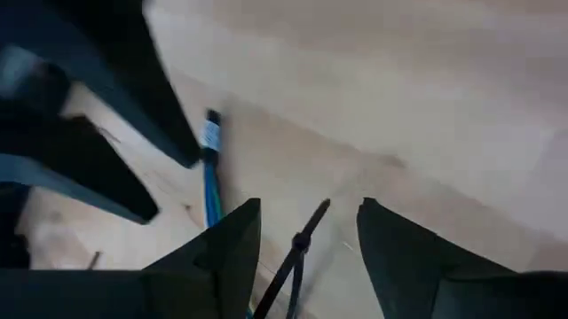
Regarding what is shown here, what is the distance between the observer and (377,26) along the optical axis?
158 millimetres

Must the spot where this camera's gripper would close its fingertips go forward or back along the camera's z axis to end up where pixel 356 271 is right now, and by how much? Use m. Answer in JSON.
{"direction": "forward", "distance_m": 0.034}

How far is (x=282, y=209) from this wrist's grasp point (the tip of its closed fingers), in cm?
6.2

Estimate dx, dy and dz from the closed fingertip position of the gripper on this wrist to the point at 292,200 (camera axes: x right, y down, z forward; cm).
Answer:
(-0.6, 0.4, 5.8)

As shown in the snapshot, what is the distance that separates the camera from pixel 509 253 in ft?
0.379

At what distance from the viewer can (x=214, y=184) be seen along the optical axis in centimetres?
19.5

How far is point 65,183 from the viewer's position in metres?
0.124

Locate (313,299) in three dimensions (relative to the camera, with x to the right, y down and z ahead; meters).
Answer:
(0.015, 0.074, 0.152)

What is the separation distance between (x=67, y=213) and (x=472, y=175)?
35.0 cm

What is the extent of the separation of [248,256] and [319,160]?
0.329ft

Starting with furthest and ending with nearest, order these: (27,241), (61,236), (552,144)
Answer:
(27,241) → (61,236) → (552,144)

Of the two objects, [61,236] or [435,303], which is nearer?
[435,303]

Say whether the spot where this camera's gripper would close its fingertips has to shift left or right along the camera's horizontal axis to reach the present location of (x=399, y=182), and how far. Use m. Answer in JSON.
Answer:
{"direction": "right", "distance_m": 0.046}

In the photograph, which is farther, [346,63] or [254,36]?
[254,36]

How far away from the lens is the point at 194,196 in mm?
206

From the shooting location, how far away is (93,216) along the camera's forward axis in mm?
265

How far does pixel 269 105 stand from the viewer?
187 mm

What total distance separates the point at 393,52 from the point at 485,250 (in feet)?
0.342

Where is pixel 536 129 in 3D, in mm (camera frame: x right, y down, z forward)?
(104, -13, 118)

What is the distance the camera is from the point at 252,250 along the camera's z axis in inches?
2.85

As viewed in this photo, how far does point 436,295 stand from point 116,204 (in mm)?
128

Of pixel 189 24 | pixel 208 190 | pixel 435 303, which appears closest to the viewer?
pixel 435 303

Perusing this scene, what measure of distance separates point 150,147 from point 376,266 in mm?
213

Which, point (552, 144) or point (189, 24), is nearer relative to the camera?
point (552, 144)

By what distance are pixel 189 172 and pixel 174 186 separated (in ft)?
0.060

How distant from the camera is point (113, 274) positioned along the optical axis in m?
0.035

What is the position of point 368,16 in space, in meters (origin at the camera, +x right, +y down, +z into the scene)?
(0.047, -0.082, 0.162)
